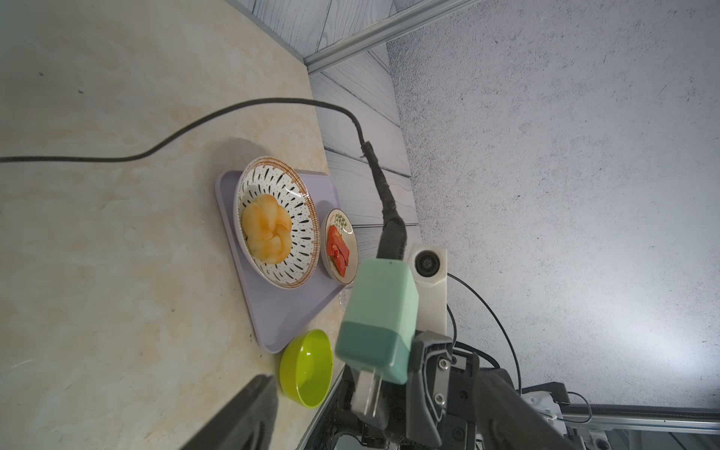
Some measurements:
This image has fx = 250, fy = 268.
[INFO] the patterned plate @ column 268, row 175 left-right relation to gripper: left
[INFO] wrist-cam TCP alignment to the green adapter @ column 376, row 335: right 0.3 cm, up 0.6 cm
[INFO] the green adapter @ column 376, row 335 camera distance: 10.7 cm
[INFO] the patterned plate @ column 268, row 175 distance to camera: 41.9 cm
